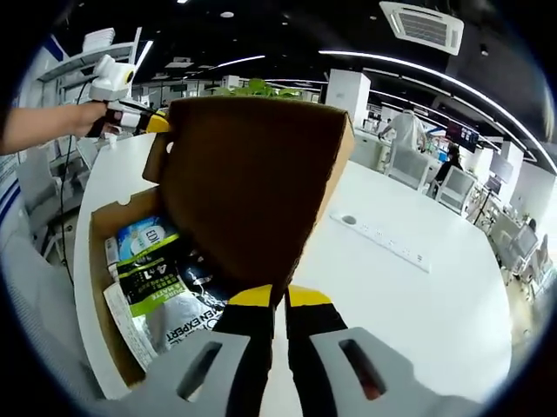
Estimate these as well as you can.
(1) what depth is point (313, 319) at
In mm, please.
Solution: approximately 73 mm
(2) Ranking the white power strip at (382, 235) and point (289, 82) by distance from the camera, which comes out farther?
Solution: point (289, 82)
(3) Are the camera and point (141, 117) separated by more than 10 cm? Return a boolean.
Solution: true
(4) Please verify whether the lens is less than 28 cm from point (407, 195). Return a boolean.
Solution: false
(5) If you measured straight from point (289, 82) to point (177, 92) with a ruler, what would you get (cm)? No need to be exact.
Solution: approximately 416 cm
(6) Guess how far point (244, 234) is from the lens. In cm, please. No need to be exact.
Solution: approximately 17 cm
